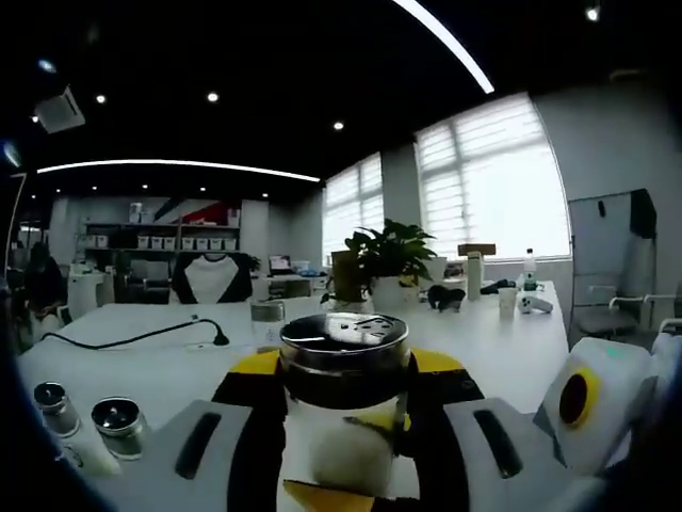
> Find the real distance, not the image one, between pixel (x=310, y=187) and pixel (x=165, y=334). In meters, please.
4.81 meters or so.
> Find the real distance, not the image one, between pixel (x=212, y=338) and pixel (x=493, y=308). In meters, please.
0.90 meters or so.
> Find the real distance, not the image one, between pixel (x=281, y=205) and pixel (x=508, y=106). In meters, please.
5.15 meters or so.
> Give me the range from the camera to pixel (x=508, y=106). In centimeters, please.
About 156 centimeters.
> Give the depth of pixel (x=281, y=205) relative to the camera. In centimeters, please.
Pixel (x=281, y=205) sits about 540 centimeters away.
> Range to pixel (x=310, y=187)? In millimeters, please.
It's roughly 4885 millimeters from the lens.
